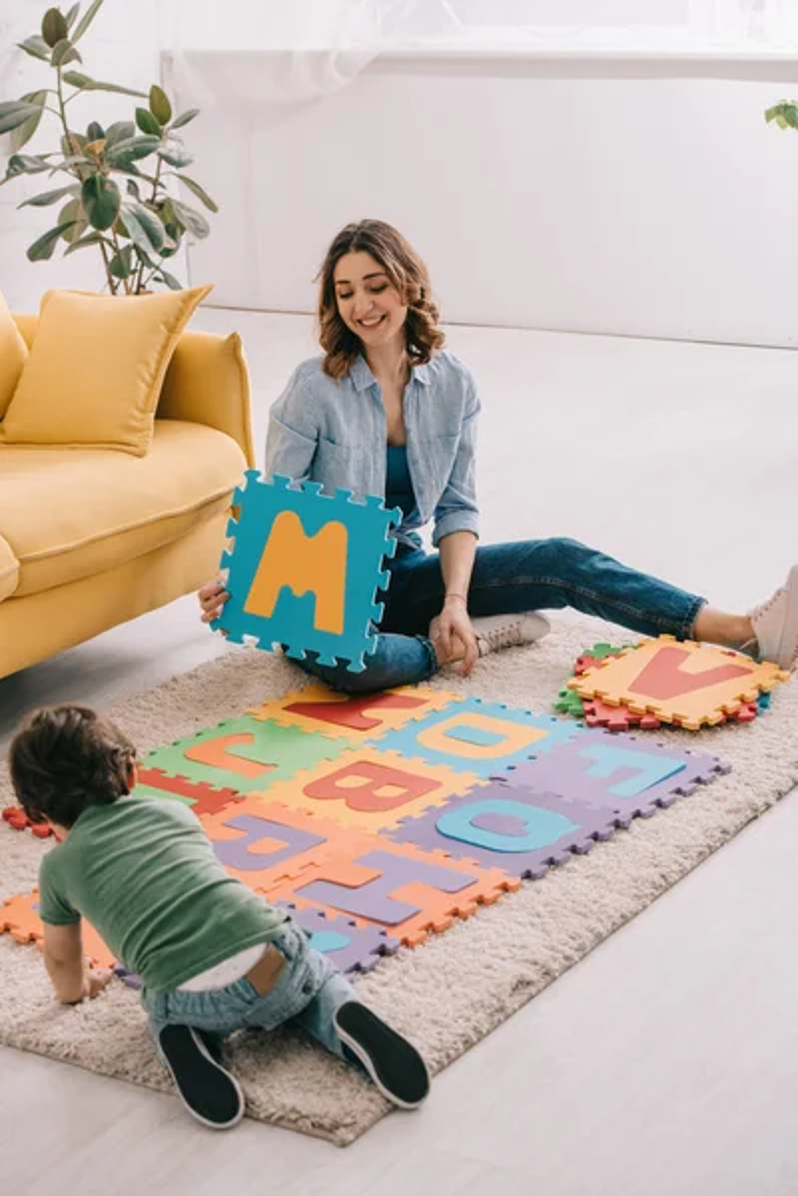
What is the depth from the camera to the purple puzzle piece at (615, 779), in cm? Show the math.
Edges: (506, 782), (723, 767)
Actual size across the view: about 33.9 cm
Apparent size = sqrt((723 - 506)^2 + (782 - 767)^2) = 218 px
Focal length: about 1800 px
Distance from the camera = focal length * actual size / apparent size = 1800 * 33.9 / 218 = 279.9 cm
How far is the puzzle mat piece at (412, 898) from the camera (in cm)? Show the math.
Edges: (275, 898), (519, 881)
Actual size across the view: about 33.0 cm
Apparent size = sqrt((519 - 275)^2 + (898 - 881)^2) = 245 px
Distance from the camera = focal length * actual size / apparent size = 1800 * 33.0 / 245 = 242.4 cm
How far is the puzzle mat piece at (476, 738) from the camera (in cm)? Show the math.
Edges: (375, 744), (578, 725)
Actual size across the view: about 33.4 cm
Apparent size = sqrt((578 - 375)^2 + (744 - 725)^2) = 204 px
Distance from the camera = focal length * actual size / apparent size = 1800 * 33.4 / 204 = 294.7 cm
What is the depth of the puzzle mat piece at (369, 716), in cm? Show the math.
Edges: (253, 711), (445, 708)
Actual size across the view: about 32.8 cm
Apparent size = sqrt((445 - 253)^2 + (711 - 708)^2) = 192 px
Distance from the camera = focal length * actual size / apparent size = 1800 * 32.8 / 192 = 307.5 cm
